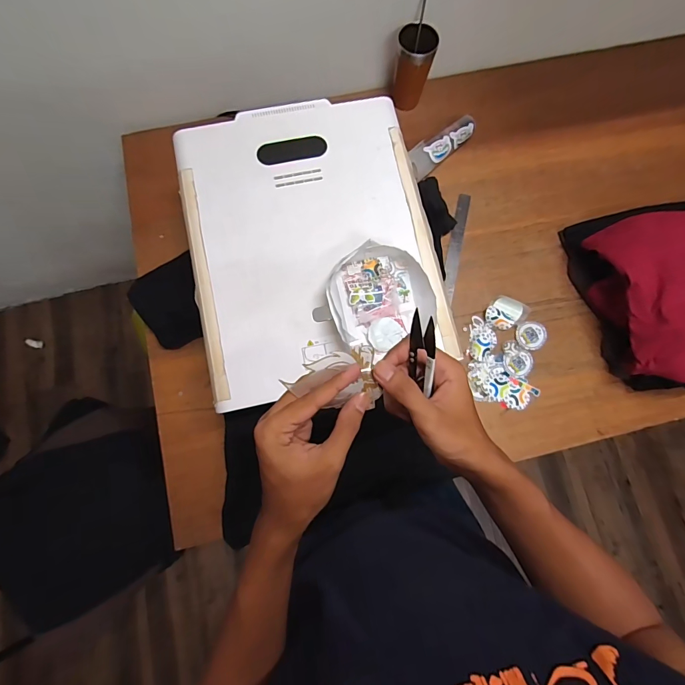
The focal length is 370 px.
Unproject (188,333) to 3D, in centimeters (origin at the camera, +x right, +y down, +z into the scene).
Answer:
(-31.0, -1.8, 74.8)

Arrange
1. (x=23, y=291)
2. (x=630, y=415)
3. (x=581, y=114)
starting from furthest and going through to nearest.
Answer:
1. (x=23, y=291)
2. (x=581, y=114)
3. (x=630, y=415)

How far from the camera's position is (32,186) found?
4.731 feet

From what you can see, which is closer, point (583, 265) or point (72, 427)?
point (583, 265)

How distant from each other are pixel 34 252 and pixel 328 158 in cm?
151.4

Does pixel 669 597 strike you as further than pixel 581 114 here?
Yes

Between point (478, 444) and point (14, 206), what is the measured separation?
73.79 inches

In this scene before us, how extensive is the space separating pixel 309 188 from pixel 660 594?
1.94 metres

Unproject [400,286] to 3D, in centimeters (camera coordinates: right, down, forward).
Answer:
(9.5, -9.0, 60.3)

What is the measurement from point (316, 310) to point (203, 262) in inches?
7.98

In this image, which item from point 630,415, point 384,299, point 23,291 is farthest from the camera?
point 23,291

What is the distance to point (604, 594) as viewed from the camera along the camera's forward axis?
33.1 centimetres

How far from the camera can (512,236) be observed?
83.1 cm

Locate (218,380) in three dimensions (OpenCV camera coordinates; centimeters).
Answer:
(-19.3, 5.9, 58.1)

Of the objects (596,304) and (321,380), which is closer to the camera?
(321,380)

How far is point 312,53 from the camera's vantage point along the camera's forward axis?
104.7cm

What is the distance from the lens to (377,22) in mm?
972

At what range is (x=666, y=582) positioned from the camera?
1.43 metres

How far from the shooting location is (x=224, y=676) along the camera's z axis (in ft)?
1.02

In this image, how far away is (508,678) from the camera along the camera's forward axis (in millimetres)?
246

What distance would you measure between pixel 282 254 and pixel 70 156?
1370mm

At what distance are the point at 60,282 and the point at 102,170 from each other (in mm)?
504

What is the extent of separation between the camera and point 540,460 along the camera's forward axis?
1499mm
